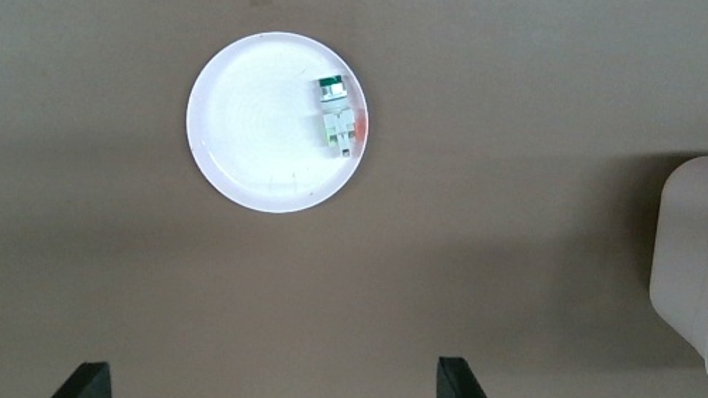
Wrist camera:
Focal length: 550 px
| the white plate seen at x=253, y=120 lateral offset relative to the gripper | Left 2.0 in |
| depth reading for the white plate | 22.6 in |
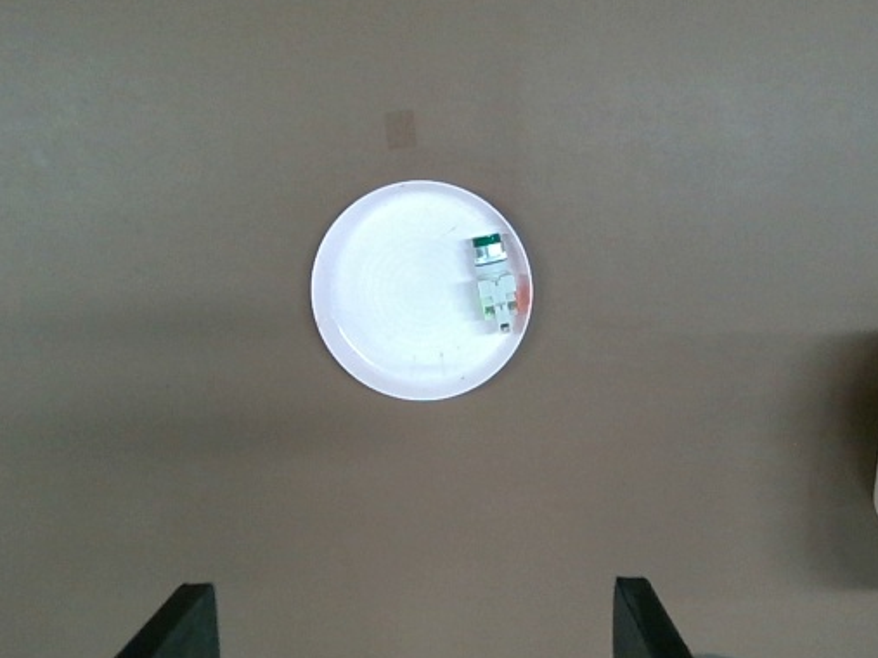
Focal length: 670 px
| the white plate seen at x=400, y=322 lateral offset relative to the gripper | Left 1.7 in |
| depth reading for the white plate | 22.9 in |
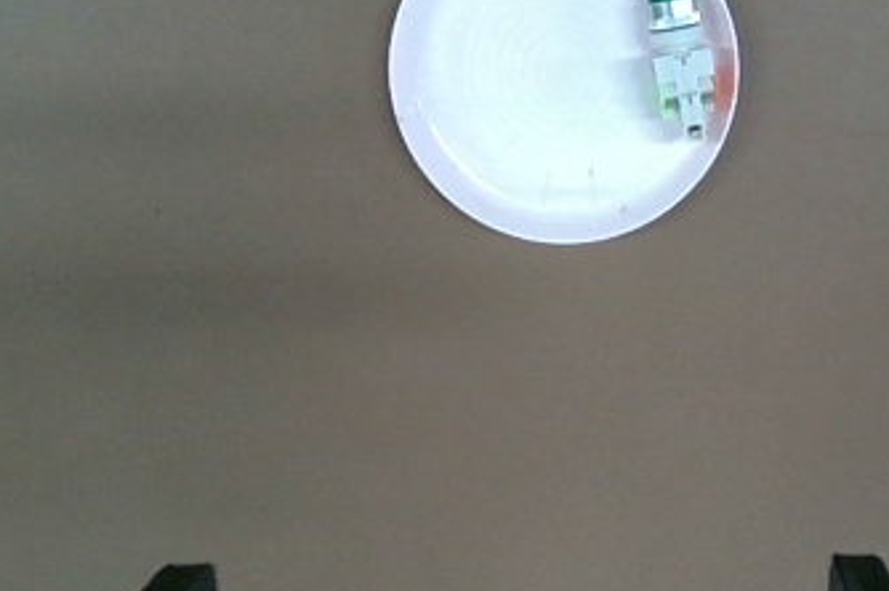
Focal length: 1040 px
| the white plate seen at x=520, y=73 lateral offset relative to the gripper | Left 1.2 in |
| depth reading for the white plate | 22.0 in |
